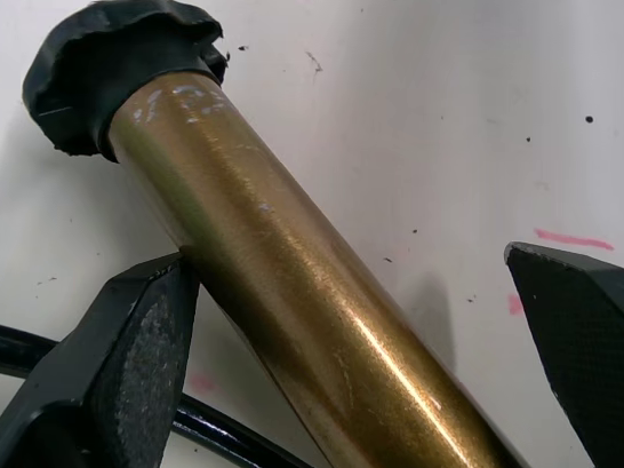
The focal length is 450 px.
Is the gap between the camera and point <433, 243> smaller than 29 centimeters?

yes

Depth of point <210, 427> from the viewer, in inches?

4 inches

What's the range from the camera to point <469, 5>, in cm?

14 centimeters

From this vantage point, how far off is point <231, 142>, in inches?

3 inches

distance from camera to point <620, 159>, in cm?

13 centimeters

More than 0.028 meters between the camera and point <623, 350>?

yes

